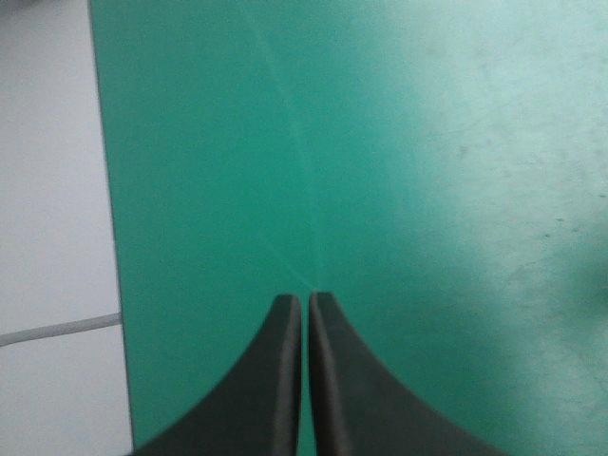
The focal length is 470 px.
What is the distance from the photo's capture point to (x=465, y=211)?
34.5cm

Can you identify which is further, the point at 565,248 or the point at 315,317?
the point at 565,248

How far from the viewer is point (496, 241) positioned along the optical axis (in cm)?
33.3

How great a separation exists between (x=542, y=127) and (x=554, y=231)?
0.08 m

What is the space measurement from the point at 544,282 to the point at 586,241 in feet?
0.13

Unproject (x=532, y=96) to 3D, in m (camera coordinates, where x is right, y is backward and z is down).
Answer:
(0.170, -0.349, -0.079)

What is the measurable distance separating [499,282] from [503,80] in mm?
152

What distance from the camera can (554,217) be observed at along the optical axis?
32.6 cm

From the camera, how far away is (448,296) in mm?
336

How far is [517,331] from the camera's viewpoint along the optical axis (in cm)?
31.6

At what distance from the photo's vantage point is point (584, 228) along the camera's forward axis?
318 mm

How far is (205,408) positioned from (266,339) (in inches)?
0.91

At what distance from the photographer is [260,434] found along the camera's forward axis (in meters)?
0.06

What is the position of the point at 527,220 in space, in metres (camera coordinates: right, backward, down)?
(0.158, -0.331, 0.012)

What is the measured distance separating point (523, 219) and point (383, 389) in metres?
0.29

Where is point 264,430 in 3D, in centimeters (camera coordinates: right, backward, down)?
(-0.5, -6.3, 3.0)

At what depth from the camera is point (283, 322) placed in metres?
0.10

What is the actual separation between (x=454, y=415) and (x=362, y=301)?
9.6 cm

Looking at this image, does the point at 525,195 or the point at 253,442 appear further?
the point at 525,195

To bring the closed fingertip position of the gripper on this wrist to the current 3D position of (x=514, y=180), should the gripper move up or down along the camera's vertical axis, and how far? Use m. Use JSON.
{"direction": "up", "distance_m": 0.049}

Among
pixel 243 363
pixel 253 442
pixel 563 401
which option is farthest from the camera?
pixel 563 401

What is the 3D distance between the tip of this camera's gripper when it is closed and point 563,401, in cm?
25.9

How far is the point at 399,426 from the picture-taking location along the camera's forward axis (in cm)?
6.4

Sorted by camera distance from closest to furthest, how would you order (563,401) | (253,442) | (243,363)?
(253,442) < (243,363) < (563,401)

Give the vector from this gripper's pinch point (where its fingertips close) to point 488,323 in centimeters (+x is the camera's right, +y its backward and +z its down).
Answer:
(12.6, -20.3, 5.0)

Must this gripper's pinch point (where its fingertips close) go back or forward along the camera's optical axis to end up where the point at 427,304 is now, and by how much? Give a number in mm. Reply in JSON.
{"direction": "forward", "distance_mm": 220}

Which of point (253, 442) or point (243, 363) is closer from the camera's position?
point (253, 442)
